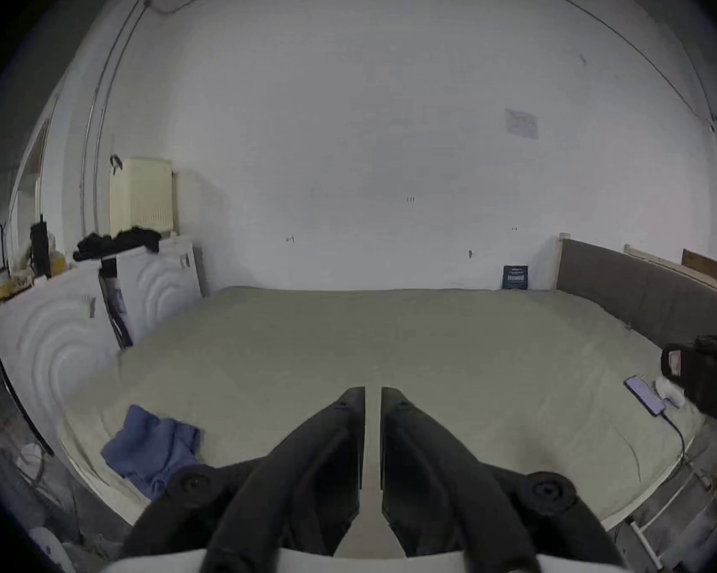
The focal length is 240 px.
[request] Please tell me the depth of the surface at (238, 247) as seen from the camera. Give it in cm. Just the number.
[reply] 129.8
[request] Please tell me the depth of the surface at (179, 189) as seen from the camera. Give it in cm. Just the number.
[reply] 120.9
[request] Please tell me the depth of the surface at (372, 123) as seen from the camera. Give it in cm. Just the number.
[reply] 105.2
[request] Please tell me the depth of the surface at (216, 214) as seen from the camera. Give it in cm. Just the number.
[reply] 125.1
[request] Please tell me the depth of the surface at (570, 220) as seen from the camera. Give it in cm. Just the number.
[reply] 106.9
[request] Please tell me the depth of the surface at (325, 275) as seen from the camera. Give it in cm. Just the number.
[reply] 129.8
